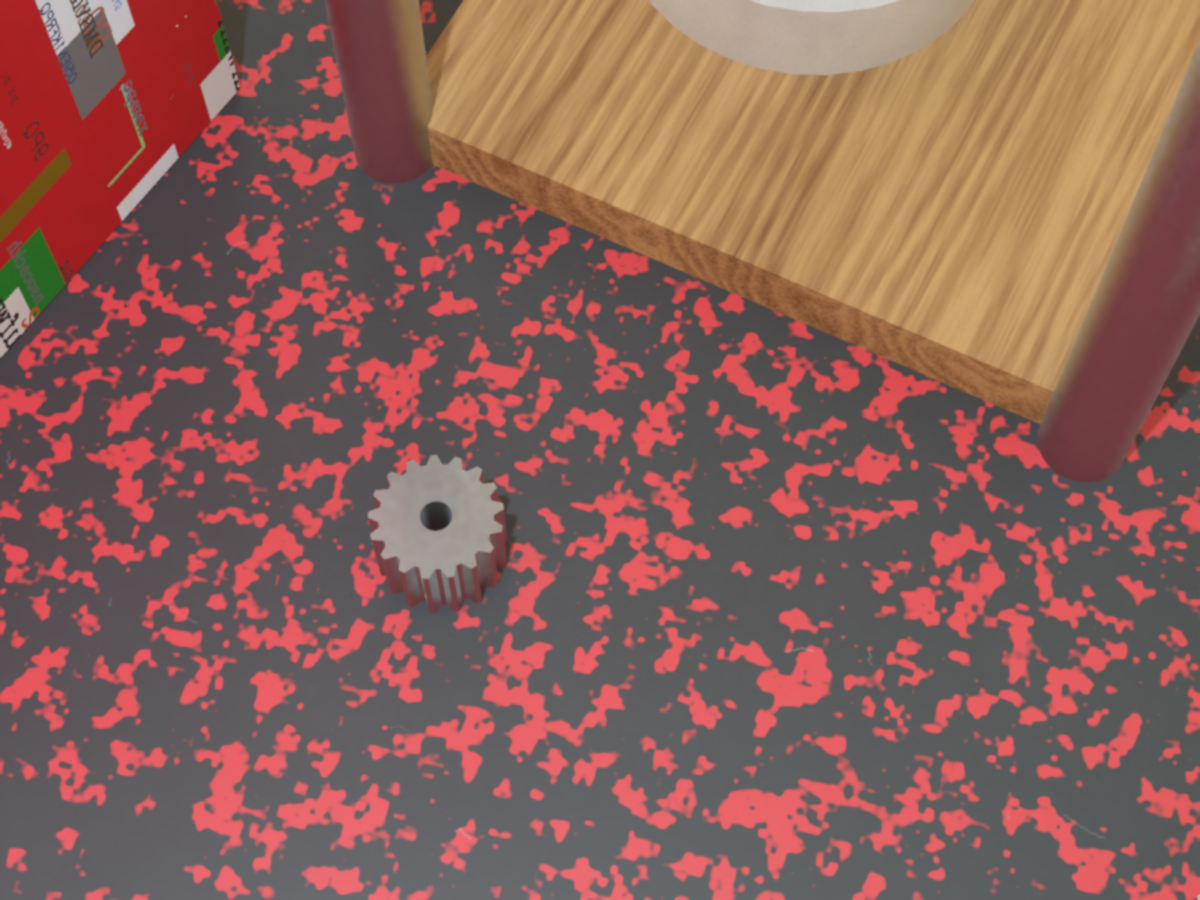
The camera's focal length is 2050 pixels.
Depth estimate for the surface at (x=933, y=66), please.
[A] 0.497 m
[B] 0.888 m
A
Estimate the distance from the camera to the gear @ (x=439, y=534).
[A] 0.438 m
[B] 0.212 m
[C] 0.904 m
A
What's the camera depth reading for the surface at (x=558, y=0)?
[A] 0.506 m
[B] 1.239 m
[C] 0.792 m
A
Tell me the distance from the camera to the surface at (x=744, y=63).
[A] 0.497 m
[B] 0.071 m
[C] 0.260 m
[D] 0.136 m
A
Depth of the surface at (x=2, y=597) from the viewer?
[A] 0.646 m
[B] 0.454 m
B
Is the surface at (x=558, y=835) at less than 0.3 m from the camera?
[A] Yes
[B] No
B
